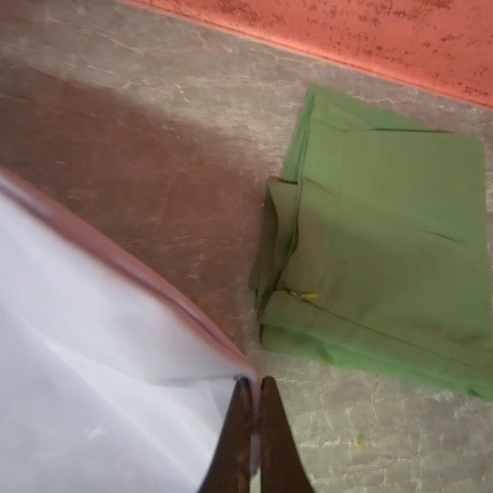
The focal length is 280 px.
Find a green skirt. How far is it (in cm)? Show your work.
Location: (385, 255)
Opposite edges: (264, 212), (489, 262)
Size in the image = √((489 - 264)² + (262 - 212)²) = 230 px
True size ≈ 20.3 cm
Depth = focal length · true size / size in the image = 280 · 20.3 / 230 = 24.7 cm
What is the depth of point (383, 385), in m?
0.238
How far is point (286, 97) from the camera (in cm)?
32.0
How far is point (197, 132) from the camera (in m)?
0.294
